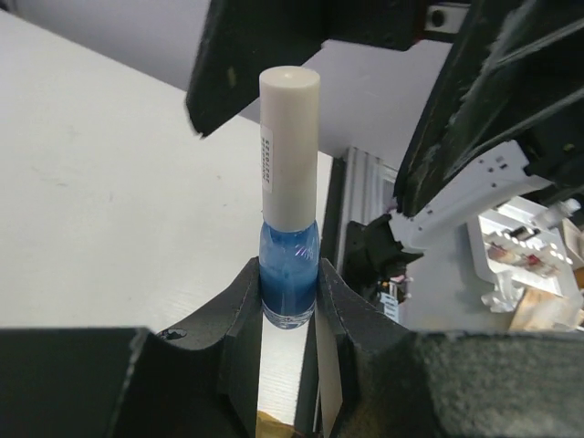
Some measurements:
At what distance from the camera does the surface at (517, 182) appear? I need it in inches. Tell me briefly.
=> Seen from the camera, the surface at (517, 182) lies at a depth of 15.1 in.
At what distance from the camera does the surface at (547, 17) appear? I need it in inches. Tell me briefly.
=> Seen from the camera, the surface at (547, 17) lies at a depth of 3.6 in.
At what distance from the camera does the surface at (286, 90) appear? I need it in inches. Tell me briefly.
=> Seen from the camera, the surface at (286, 90) lies at a depth of 3.2 in.
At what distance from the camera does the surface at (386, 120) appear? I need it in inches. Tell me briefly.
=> Seen from the camera, the surface at (386, 120) lies at a depth of 29.7 in.
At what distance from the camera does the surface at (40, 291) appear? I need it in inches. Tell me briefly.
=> Seen from the camera, the surface at (40, 291) lies at a depth of 17.3 in.
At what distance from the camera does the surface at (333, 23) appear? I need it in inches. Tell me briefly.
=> Seen from the camera, the surface at (333, 23) lies at a depth of 6.0 in.
